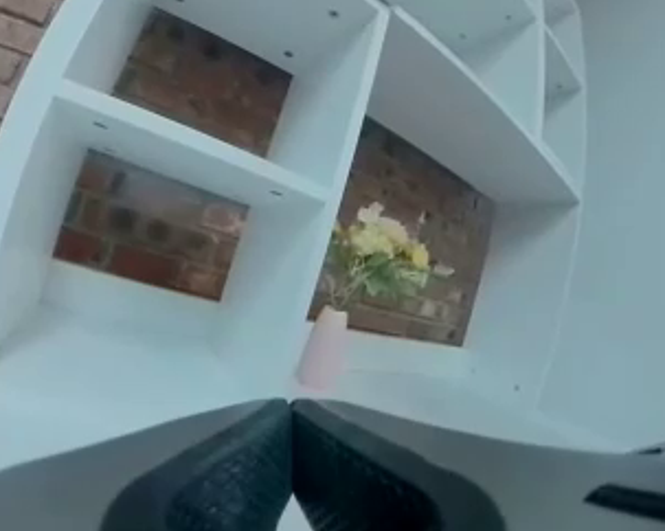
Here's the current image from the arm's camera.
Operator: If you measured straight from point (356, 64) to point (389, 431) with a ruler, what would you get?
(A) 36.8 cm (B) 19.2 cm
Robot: (A) 36.8 cm
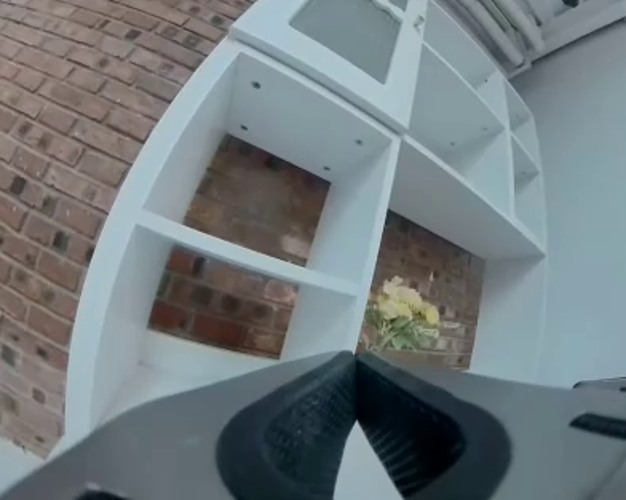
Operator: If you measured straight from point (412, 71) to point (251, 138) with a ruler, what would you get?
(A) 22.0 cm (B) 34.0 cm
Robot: (B) 34.0 cm
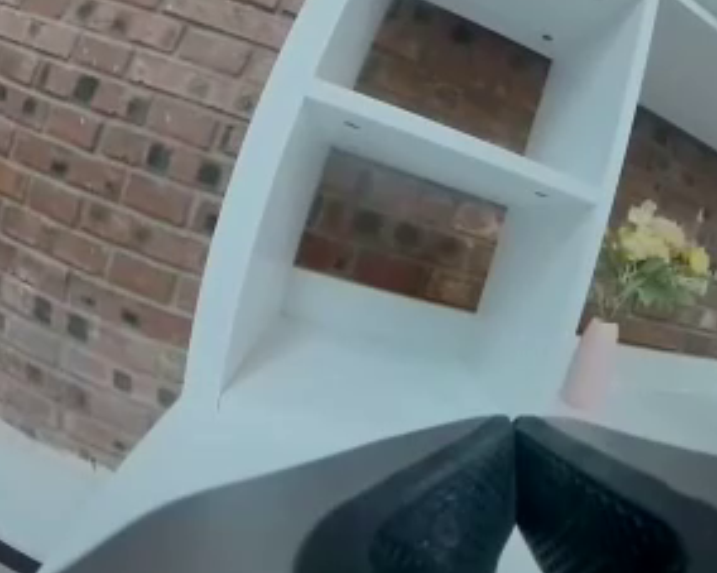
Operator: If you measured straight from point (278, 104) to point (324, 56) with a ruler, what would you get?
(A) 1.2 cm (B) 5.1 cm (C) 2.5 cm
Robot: (B) 5.1 cm
